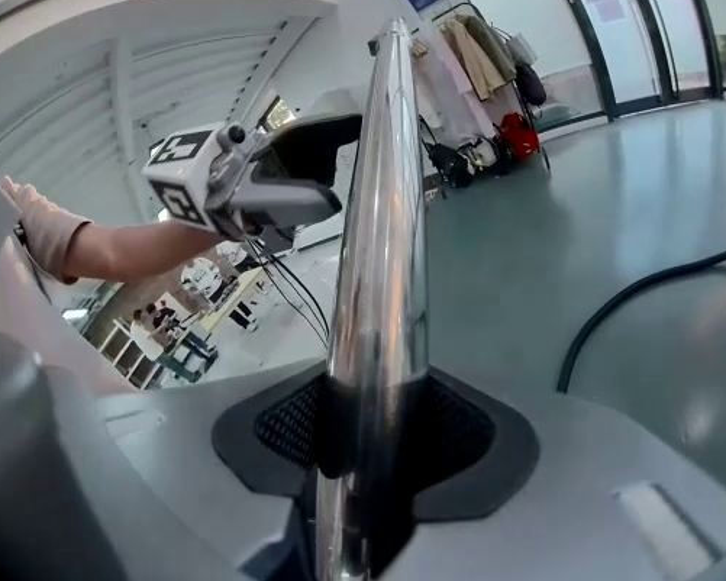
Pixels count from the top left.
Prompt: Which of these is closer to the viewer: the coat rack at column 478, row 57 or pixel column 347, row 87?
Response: The coat rack at column 478, row 57 is in front.

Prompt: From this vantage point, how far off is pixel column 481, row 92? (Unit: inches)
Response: 41.1 inches.

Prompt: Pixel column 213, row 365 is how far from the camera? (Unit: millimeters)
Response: Its depth is about 3543 millimeters.

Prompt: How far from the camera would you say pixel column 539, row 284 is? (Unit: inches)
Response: 34.5 inches or so.

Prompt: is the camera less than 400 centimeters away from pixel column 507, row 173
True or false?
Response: true

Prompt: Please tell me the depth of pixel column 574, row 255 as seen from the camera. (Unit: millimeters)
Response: I'd say 812 millimeters.

